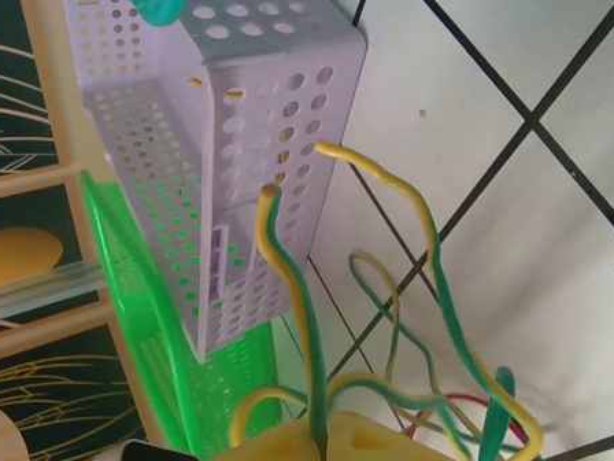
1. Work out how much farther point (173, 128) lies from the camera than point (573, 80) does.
~0.365 m
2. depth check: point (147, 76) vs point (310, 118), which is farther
point (147, 76)
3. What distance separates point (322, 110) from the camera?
~0.259 m
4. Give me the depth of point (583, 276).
~0.178 m
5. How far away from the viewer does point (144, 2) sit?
~0.163 m
